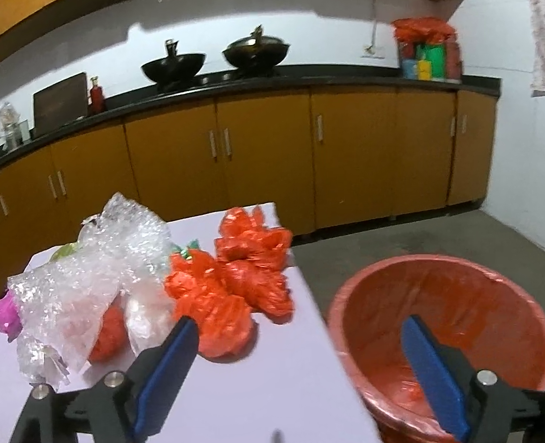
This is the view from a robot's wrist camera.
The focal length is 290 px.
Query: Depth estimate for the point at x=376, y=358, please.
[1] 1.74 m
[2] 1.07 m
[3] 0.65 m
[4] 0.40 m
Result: [4]
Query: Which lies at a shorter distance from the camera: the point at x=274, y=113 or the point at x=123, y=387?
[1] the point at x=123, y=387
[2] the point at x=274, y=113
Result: [1]
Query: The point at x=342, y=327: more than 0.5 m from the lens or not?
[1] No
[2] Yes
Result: [1]
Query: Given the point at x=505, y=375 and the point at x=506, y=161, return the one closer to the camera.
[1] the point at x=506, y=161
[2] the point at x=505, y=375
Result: [2]
